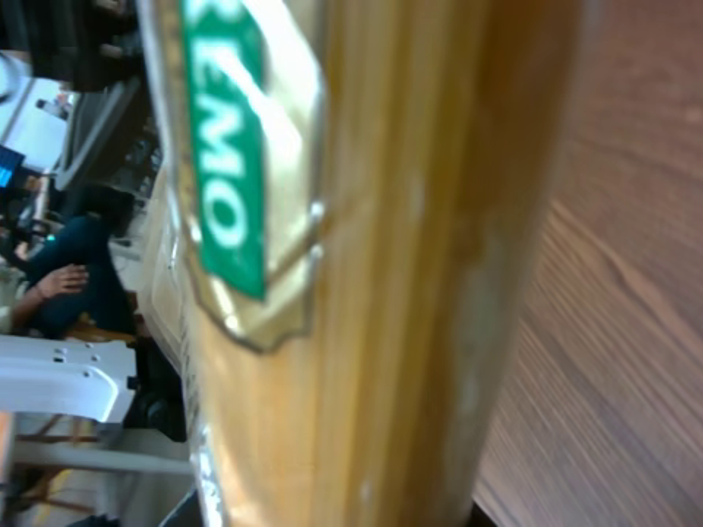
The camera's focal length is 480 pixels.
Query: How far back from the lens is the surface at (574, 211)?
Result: Roughly 382 millimetres.
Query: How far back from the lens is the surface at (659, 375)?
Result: Roughly 305 millimetres.
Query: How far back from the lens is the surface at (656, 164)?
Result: Roughly 352 millimetres.
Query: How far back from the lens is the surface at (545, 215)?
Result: Roughly 397 millimetres.
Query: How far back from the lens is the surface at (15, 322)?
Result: Roughly 1669 millimetres.
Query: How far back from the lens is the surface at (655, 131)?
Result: Roughly 361 millimetres.
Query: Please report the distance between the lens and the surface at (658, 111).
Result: Roughly 365 millimetres.
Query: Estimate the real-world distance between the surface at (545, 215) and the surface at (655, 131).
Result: Roughly 96 millimetres.
